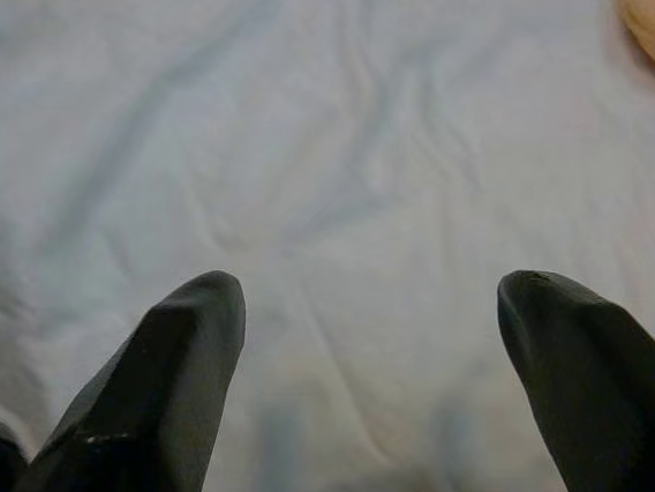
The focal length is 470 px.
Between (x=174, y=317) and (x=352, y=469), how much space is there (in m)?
0.151

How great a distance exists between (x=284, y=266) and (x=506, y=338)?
0.386 feet

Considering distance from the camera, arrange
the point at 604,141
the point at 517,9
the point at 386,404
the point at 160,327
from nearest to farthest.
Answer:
the point at 160,327, the point at 386,404, the point at 604,141, the point at 517,9

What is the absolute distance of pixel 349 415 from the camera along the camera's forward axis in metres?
0.193

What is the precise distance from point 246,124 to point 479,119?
117 mm

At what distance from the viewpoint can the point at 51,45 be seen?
23.9cm

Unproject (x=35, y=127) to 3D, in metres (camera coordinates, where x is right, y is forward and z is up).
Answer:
(-0.136, 0.220, 0.055)

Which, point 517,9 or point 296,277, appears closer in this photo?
point 296,277

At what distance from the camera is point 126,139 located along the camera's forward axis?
22.0 centimetres

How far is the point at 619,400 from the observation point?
0.062 m

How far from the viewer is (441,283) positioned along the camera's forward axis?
201 mm

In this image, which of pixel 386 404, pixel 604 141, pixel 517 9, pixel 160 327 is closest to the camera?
pixel 160 327

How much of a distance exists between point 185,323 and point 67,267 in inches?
6.23

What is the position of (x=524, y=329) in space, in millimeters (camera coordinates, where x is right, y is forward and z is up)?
(38, 91, -16)

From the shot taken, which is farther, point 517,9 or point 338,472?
point 517,9

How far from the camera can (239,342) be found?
107 mm

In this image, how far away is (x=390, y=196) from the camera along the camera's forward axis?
0.215 m

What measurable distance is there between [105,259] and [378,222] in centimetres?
12.0

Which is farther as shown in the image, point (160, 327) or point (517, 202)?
point (517, 202)

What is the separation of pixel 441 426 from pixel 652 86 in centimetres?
21.7

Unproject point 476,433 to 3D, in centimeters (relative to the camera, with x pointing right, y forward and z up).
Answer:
(6.1, 19.2, -7.7)

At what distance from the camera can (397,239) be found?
0.207 metres

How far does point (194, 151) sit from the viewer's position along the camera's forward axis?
220mm
